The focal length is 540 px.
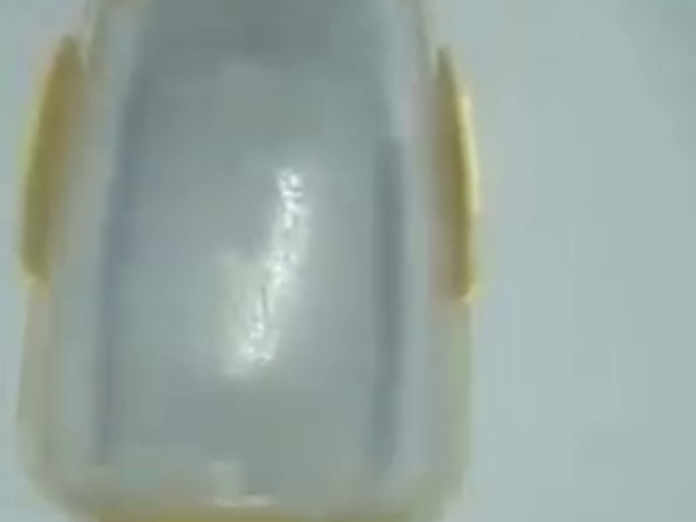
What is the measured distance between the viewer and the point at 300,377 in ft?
0.595

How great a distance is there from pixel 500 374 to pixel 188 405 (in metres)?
0.119

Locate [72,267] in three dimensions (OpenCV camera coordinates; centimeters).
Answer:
(-10.1, 0.1, 18.3)

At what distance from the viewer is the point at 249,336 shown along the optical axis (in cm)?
18.5

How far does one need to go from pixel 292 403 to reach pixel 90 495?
8.1cm

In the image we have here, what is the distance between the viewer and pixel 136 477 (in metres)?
0.162

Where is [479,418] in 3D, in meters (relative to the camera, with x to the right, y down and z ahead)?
(0.053, 0.059, 0.200)

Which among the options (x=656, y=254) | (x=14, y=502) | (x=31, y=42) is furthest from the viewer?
(x=656, y=254)

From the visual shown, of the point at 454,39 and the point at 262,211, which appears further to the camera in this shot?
the point at 454,39

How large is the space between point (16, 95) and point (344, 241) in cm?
15.5

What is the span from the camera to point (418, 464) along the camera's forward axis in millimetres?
188

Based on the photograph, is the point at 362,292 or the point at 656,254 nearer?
the point at 362,292

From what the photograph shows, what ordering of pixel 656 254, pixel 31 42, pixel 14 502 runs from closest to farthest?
pixel 14 502 < pixel 31 42 < pixel 656 254

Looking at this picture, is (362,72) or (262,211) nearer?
(262,211)

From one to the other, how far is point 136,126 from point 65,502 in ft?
0.491

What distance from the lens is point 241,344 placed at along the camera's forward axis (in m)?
0.183

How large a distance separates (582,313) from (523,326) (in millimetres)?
32

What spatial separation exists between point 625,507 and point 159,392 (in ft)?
0.675

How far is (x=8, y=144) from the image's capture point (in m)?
0.192

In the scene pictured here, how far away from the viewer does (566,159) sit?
240 millimetres

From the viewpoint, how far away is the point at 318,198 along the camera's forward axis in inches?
8.18

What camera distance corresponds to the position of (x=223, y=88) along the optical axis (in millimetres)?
211

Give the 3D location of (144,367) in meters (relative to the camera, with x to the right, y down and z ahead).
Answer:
(-0.070, 0.037, 0.177)
